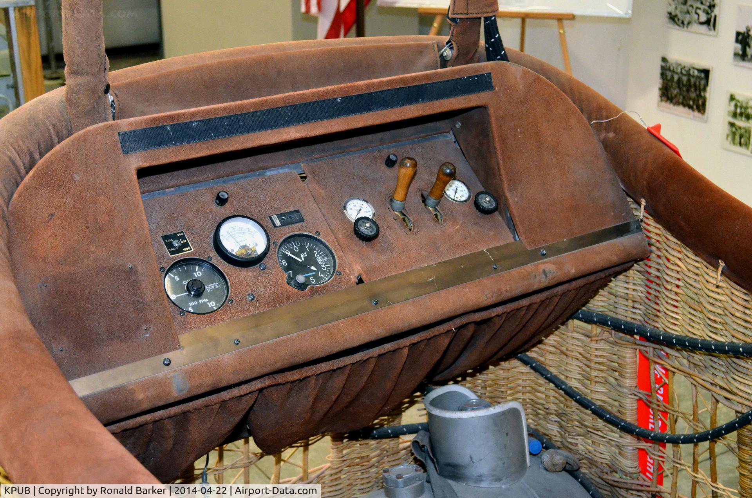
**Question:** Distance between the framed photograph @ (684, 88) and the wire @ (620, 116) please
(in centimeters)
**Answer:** 157

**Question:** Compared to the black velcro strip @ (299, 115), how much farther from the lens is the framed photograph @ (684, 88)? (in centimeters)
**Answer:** 177

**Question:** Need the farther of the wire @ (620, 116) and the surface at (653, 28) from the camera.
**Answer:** surface at (653, 28)

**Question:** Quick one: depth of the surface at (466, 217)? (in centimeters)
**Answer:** 205

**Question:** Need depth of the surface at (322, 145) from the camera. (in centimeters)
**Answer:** 204

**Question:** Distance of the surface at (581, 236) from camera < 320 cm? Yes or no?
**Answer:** yes

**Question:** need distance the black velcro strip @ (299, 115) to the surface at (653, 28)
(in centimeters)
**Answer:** 220

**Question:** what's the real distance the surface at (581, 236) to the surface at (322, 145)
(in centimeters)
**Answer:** 49

